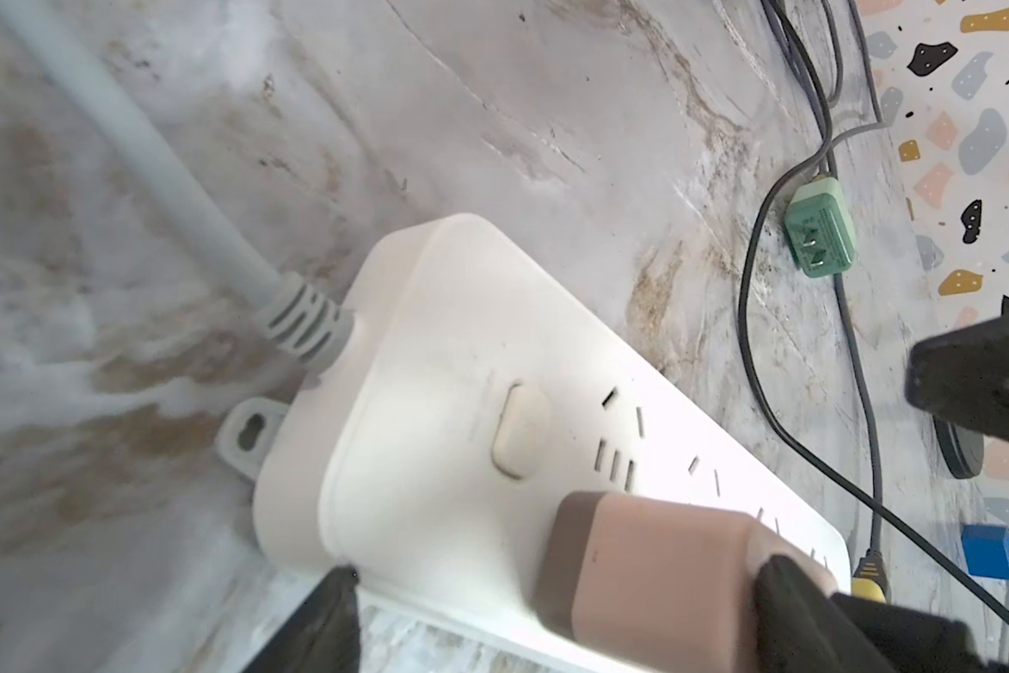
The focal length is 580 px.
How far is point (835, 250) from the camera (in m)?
0.317
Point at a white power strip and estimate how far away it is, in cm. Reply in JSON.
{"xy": [383, 492], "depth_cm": 9.5}
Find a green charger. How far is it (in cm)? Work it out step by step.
Location: (818, 224)
Endpoints: (805, 185), (834, 274)
Apparent size = √((834 - 805)² + (274 - 185)²) = 94 px
True size ≈ 4.9 cm
Depth = focal length · true size / apparent size = 580 · 4.9 / 94 = 30.2 cm
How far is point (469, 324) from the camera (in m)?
0.115
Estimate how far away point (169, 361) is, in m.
0.106
